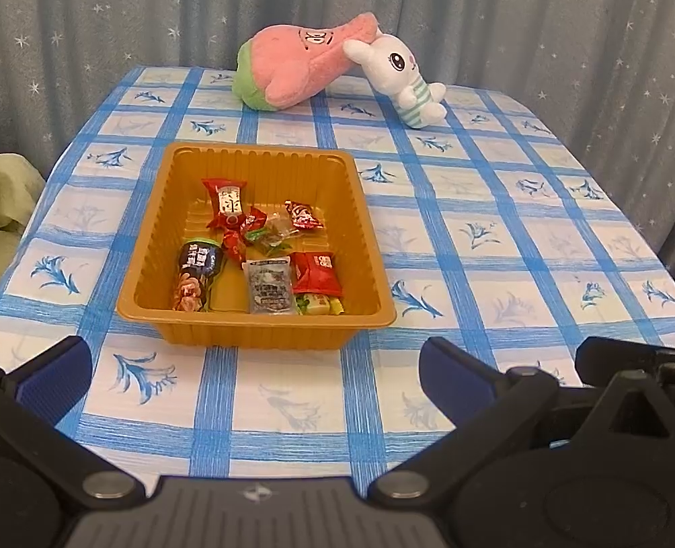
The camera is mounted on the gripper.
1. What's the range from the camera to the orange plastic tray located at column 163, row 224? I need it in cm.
45.9 centimetres
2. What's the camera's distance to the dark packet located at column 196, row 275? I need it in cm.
44.8 centimetres
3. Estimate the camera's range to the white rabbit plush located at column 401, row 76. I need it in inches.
28.5 inches
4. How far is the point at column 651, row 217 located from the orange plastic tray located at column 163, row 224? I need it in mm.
1401 millimetres
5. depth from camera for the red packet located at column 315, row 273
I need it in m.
0.478 metres
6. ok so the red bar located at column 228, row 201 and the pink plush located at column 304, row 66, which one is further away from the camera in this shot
the pink plush
